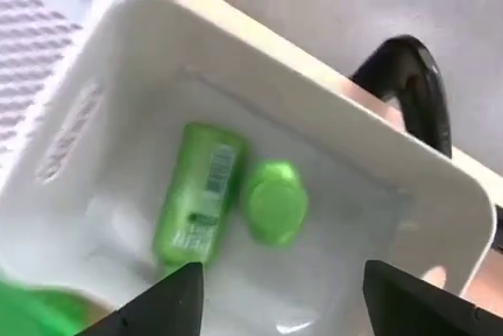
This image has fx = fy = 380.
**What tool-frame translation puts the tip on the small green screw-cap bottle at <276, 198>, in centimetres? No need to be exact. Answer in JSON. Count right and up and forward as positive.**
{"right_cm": 0, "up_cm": 1, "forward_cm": 5}

